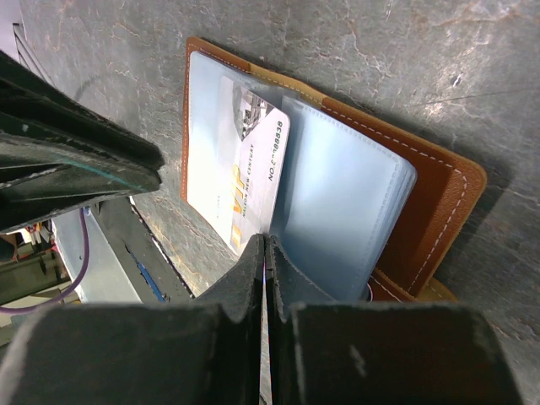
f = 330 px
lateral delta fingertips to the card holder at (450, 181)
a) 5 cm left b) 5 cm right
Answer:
b
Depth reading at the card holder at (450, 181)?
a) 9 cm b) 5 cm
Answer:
a
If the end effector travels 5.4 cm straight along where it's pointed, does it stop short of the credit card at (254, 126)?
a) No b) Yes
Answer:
a
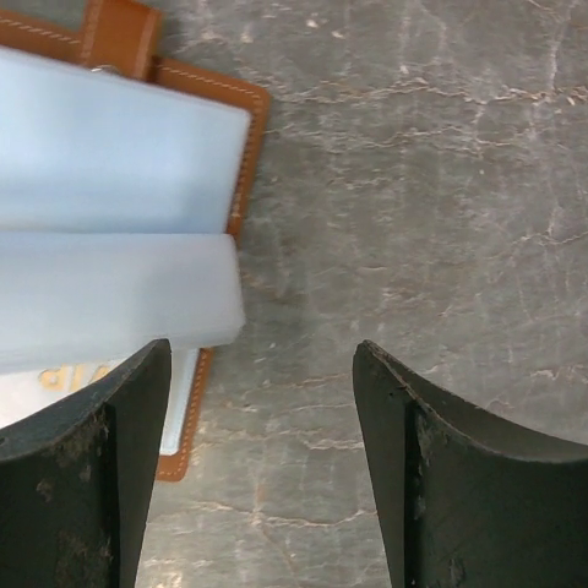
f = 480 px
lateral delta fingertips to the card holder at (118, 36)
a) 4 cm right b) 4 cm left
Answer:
b
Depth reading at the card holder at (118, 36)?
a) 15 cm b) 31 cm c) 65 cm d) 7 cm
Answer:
a
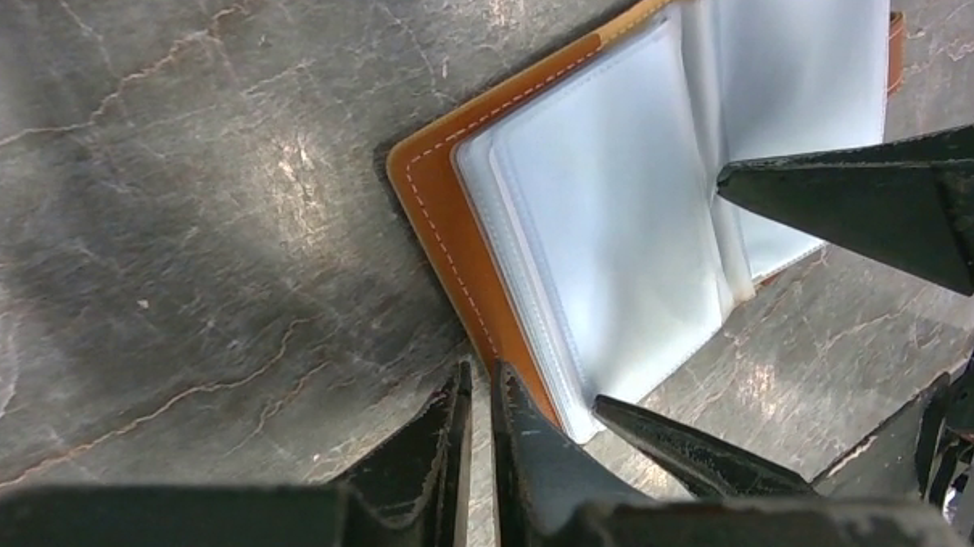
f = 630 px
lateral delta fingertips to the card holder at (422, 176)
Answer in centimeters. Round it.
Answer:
1 cm left
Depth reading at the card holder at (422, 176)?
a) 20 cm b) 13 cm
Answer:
b
